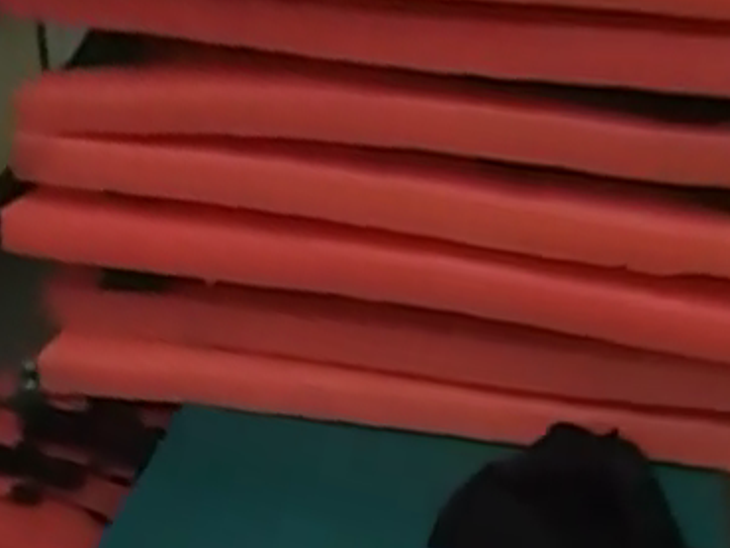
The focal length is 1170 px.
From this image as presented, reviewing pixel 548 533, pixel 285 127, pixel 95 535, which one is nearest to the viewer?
pixel 548 533

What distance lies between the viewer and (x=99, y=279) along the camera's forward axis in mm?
702

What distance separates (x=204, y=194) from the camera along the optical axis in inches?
25.87

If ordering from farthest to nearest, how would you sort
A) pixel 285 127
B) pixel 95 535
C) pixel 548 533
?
pixel 95 535, pixel 285 127, pixel 548 533

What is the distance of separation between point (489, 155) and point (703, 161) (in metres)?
0.11

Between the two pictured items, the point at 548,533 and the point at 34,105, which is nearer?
the point at 548,533

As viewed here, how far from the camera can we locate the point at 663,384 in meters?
0.60

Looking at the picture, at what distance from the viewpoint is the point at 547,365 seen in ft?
2.04

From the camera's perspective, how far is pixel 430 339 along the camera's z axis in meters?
0.64

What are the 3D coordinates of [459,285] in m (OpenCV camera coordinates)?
(0.050, 0.006, 0.618)

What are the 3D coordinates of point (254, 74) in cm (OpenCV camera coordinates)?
(-6.0, -10.9, 64.9)

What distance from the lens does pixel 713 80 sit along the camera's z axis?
571mm

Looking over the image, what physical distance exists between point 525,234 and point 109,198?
239 millimetres

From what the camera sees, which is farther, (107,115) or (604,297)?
(107,115)

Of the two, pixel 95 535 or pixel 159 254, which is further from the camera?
pixel 95 535

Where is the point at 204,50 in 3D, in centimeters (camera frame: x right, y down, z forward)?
(-8.9, -12.3, 65.9)

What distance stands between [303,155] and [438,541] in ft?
0.71

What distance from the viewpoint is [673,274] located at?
0.57 metres

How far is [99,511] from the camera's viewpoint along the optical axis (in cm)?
125.0

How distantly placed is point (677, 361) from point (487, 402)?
111 mm

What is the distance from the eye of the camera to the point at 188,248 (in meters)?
0.66
